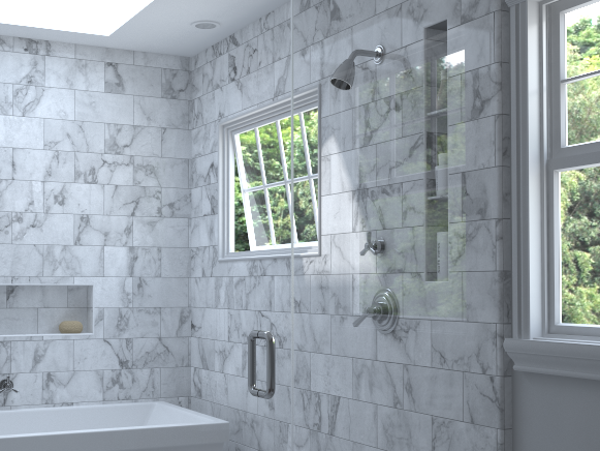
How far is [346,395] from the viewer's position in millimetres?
5555

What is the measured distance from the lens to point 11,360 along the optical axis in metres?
5.89

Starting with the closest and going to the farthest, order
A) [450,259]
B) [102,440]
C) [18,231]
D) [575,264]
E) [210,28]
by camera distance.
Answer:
1. [102,440]
2. [450,259]
3. [18,231]
4. [210,28]
5. [575,264]

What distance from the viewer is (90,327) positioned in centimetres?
624

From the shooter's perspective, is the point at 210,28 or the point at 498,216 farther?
the point at 210,28

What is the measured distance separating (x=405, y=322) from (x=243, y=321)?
115 centimetres

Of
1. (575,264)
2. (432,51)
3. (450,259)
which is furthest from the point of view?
(575,264)

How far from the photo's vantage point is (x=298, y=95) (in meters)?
6.84

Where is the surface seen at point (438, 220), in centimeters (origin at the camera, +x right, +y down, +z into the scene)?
(90, -3, 614)

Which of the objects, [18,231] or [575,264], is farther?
[575,264]

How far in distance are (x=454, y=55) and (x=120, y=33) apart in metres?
2.58

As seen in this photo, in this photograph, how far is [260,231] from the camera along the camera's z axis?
6732 mm

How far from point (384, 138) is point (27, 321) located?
277 centimetres

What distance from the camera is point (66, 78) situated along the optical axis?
278 inches

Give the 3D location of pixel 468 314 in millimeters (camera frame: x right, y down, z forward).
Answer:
(1030, 552, 5734)

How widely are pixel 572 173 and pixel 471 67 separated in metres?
8.85

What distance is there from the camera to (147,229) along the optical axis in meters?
6.75

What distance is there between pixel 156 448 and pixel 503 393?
9.78 ft

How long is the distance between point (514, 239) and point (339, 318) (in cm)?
303

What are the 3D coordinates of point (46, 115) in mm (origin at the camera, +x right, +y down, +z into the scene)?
(-1920, -838, 6855)

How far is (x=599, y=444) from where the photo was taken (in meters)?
2.58

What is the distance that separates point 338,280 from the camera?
5949 mm

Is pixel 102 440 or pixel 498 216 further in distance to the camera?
pixel 102 440
